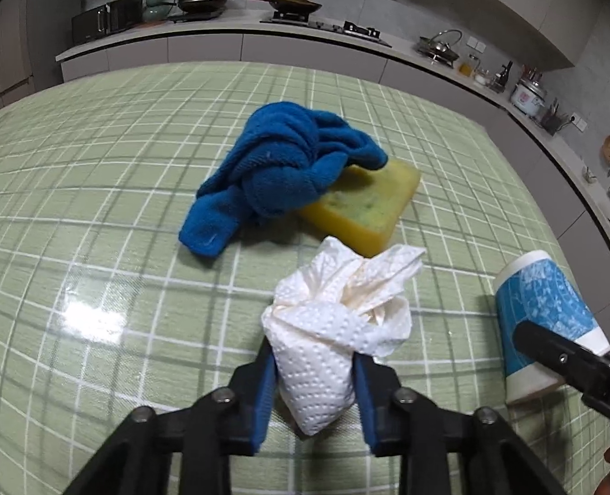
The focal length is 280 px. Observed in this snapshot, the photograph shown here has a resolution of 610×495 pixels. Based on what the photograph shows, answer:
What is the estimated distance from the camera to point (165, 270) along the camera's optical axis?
142mm

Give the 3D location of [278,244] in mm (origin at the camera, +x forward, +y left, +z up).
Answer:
(167, 16, 2)

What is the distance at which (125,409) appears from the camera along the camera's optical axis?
0.304 ft

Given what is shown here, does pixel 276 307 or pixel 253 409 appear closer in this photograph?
pixel 253 409

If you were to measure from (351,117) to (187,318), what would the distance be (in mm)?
273

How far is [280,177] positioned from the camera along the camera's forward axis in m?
0.140

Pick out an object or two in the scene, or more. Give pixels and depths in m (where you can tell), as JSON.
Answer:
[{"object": "crumpled white paper towel", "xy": [339, 322], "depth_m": 0.103}, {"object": "yellow sponge", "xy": [361, 203], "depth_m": 0.173}, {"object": "kitchen counter", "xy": [242, 23]}, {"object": "frying pan", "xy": [292, 6]}]

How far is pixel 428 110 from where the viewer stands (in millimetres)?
382

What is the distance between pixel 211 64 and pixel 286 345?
43.9 cm

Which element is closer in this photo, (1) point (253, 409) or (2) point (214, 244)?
(1) point (253, 409)

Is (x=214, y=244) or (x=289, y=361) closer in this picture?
(x=289, y=361)

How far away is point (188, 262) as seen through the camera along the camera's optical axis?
0.488ft

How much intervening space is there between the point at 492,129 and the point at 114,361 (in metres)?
2.084

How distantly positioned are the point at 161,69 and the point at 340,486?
533 millimetres

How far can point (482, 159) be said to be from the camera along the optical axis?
31.5cm

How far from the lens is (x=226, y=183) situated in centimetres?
15.4

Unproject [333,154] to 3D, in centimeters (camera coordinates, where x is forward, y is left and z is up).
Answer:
(15.5, -1.6, 5.4)

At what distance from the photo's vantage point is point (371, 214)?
0.550 feet
